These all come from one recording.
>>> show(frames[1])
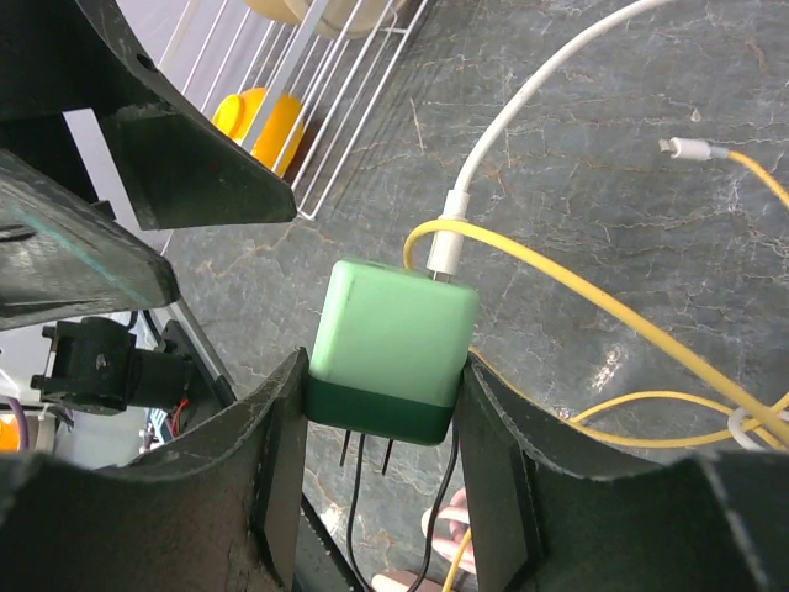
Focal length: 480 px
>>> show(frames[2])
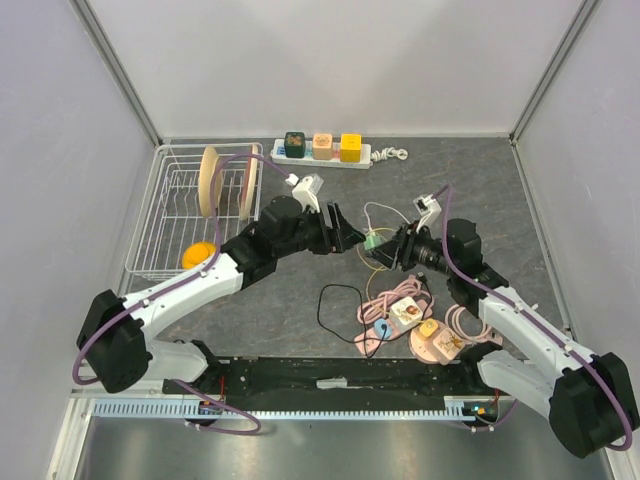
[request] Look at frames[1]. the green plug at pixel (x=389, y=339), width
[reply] 1.6 in
